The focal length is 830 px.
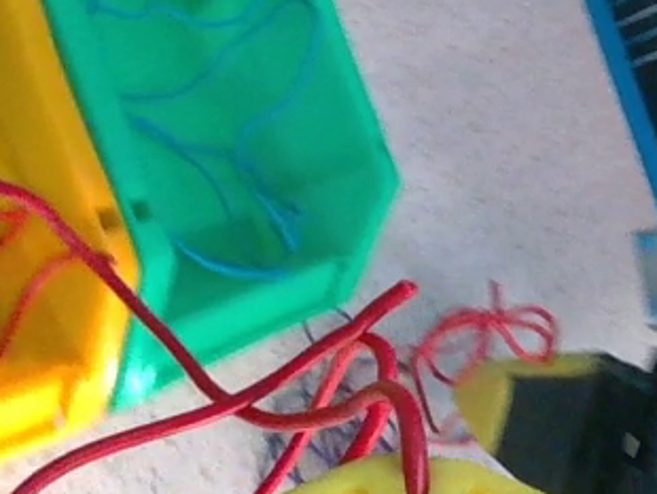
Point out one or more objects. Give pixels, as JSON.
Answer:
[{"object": "red cable", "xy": [416, 435]}, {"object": "blue cable", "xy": [236, 45]}]

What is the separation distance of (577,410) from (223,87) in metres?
0.201

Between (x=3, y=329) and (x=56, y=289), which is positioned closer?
(x=56, y=289)

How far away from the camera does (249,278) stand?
318 millimetres

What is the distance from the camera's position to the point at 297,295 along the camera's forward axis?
329 mm

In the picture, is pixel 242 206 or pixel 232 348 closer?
pixel 232 348

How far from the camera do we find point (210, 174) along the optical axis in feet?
1.175

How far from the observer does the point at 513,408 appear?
1.122 ft

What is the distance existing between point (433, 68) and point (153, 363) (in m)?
0.282

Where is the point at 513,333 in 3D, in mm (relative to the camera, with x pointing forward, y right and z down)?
(477, 108, 50)

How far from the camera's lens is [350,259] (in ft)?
1.107

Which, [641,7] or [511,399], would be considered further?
[641,7]

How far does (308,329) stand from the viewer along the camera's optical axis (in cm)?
37.9

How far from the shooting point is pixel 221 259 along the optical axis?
348mm

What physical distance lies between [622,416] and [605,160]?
1.055ft

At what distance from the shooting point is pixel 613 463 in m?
0.324

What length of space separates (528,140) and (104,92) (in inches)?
14.07

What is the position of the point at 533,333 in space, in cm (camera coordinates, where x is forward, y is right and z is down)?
(49.1, 12.3, 5.2)
